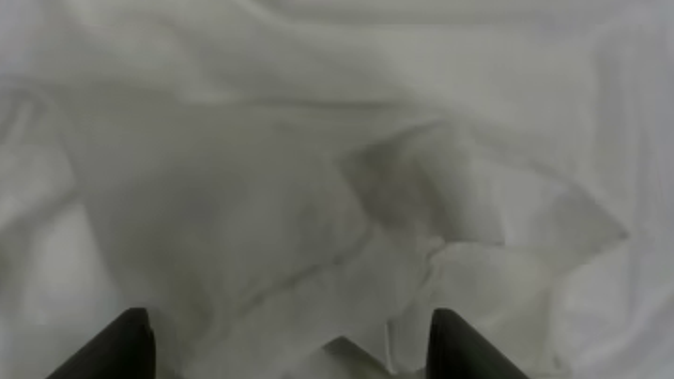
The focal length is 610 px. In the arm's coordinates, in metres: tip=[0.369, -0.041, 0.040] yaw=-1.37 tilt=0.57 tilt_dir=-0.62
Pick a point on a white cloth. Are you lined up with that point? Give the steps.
White cloth: pixel (250, 57)
Spot straight below the gripper: (203, 259)
Offset right in the picture: about 0.013 m
Offset up in the picture: about 0.045 m
Picture right, in the arm's axes = (cos(yaw), sin(yaw)) = (cos(-1.37), sin(-1.37)) = (0.199, -0.980)
Picture up, in the arm's axes = (-sin(yaw), cos(yaw)) = (0.980, 0.199)
Move = offset right * picture right + offset up * picture up = 0.013 * (0.199, -0.980) + 0.045 * (0.980, 0.199) = (0.047, -0.004) m
New position = tip + move = (0.369, -0.041) + (0.047, -0.004) = (0.416, -0.045) m
Distance to move = sqrt(0.047^2 + (-0.004)^2) = 0.047 m
Lined up (within 0.02 m)? 0.047 >= 0.02, so no
